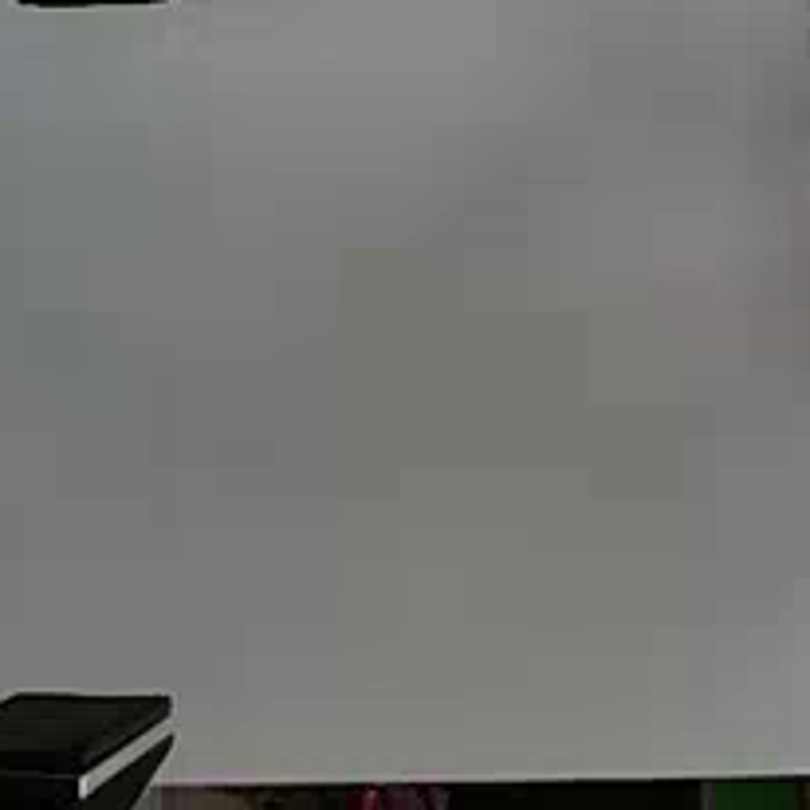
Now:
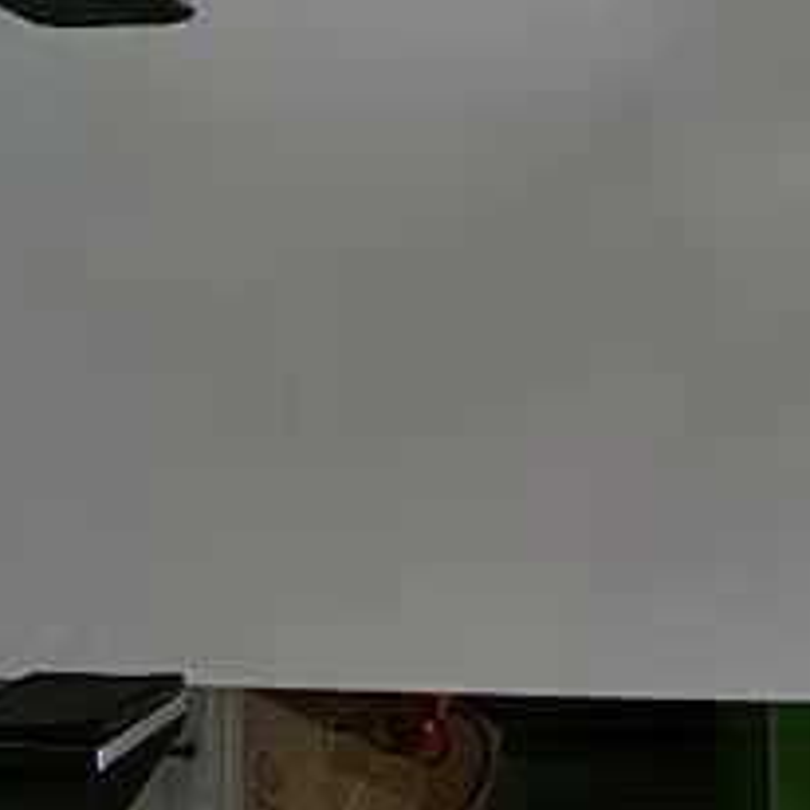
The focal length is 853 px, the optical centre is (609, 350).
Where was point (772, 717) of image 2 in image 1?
[705, 792]
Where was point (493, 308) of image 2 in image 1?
[388, 376]
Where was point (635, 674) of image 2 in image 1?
[543, 757]
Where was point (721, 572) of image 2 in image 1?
[630, 644]
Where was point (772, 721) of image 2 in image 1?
[706, 795]
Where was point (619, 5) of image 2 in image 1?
[511, 64]
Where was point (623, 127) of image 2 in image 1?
[517, 187]
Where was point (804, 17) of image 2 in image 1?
[697, 72]
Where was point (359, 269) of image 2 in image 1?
[249, 340]
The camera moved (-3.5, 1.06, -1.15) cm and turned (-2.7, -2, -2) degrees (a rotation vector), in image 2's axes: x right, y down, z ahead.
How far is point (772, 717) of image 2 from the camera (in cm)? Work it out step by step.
Match in image 1: (705, 792)
Lens distortion: small
With the camera's turn undone = (705, 792) rotated by (2.7, 2, 2) degrees = (718, 747)
Parallax in x = 718 - 772 = -54 px
Pixels from centre = 718 - 609 = 109 px
Depth = (focal length * move right - pixels from centre * move ahead) / parallax = (853 * (-3.5) - 109 * (-1.15)) / (-54) = (-2985.5 - (-125.35)) / (-54) = -2860.15 / (-54) = 53.0 cm
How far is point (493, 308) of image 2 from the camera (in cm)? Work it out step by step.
Match in image 1: (388, 376)
Lens distortion: small
With the camera's turn undone = (388, 376) rotated by (2.7, 2, 2) degrees = (419, 329)
Parallax in x = 419 - 493 = -74 px
Pixels from centre = 419 - 609 = -190 px
Depth = (focal length * move right - pixels from centre * move ahead) / parallax = (853 * (-3.5) - (-190) * (-1.15)) / (-74) = (-2985.5 - 218.5) / (-74) = -3204 / (-74) = 43.3 cm
